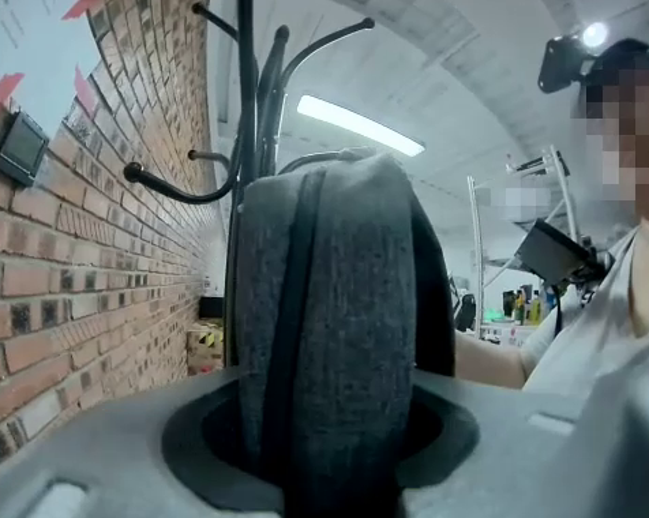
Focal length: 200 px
[request] Depth estimate for the grey fabric at column 329, row 314, please. (Unit: feet) Tell me briefly.
[reply] It's roughly 0.2 feet from the lens.
[request] Determine whether the surface at column 391, row 370 or the surface at column 213, row 184 is closer to the camera. Tell me briefly.
[reply] That would be the surface at column 391, row 370.
[request] I'd like the distance from the camera to the surface at column 398, row 333. (Unit: feet) Tell me briefly.
[reply] 0.2 feet from the camera.
[request] Work out whether the surface at column 502, row 210 or the surface at column 206, row 164 is the more distant one. Tell me briefly.
[reply] The farther one is the surface at column 206, row 164.
[request] What's the 3D distance the surface at column 502, row 210 to the grey fabric at column 329, row 314 in feet? Tell me briefly.
[reply] My estimate is 5.0 feet.
[request] From this vantage point, how far off is the surface at column 233, row 119 in feet? Tell me briefly.
[reply] 6.1 feet from the camera.
[request] distance from camera to the surface at column 413, row 108 in feet? Tell me briefly.
[reply] Its depth is about 5.4 feet.
